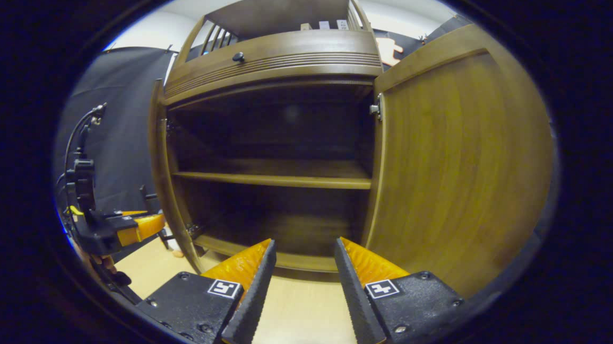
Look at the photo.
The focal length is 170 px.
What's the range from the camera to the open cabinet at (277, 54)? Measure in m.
Maybe 0.253 meters.
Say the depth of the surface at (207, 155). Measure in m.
Estimated at 0.523 meters.
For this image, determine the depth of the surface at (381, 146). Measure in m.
The depth is 0.250 meters.
